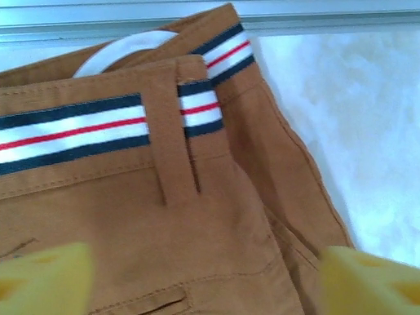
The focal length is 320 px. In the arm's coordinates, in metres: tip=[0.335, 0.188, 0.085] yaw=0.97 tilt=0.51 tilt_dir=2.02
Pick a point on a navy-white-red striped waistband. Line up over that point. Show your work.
Navy-white-red striped waistband: pixel (48, 136)
Spot straight below the gripper: (173, 214)
Error right in the picture ≈ -0.054 m
Error up in the picture ≈ 0.036 m
Picture right, in the arm's axes = (cos(yaw), sin(yaw)) = (cos(0.97), sin(0.97)) = (0.565, 0.825)
Picture up, in the arm's axes = (-sin(yaw), cos(yaw)) = (-0.825, 0.565)
Move = error right · picture right + error up · picture up = -0.054 · (0.565, 0.825) + 0.036 · (-0.825, 0.565) = (-0.060, -0.024) m
Goal = tip + move = (0.335, 0.188) + (-0.060, -0.024) = (0.275, 0.164) m
Distance to move = √((-0.060)² + (-0.024)²) = 0.065 m
Lined up before the move (within 0.02 m)? 0.065 ≥ 0.02, so no
